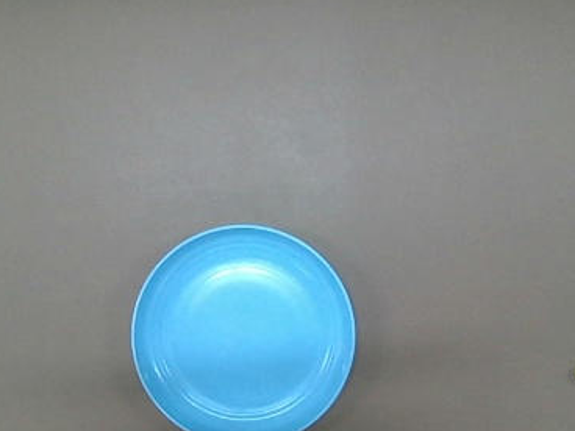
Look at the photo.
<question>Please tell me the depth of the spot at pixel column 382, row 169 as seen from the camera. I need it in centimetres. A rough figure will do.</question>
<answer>About 56 cm</answer>
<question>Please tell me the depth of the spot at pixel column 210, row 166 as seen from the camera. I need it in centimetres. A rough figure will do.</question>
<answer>About 56 cm</answer>
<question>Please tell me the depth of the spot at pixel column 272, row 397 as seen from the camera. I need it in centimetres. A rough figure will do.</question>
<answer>About 54 cm</answer>
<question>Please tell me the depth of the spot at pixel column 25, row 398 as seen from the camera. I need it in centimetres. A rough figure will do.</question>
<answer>About 54 cm</answer>
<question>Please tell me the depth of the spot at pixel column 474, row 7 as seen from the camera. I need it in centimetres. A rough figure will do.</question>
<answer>About 57 cm</answer>
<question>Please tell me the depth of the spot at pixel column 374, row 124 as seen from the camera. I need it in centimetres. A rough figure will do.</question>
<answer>About 56 cm</answer>
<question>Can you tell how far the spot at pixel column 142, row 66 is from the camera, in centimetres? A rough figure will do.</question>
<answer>About 56 cm</answer>
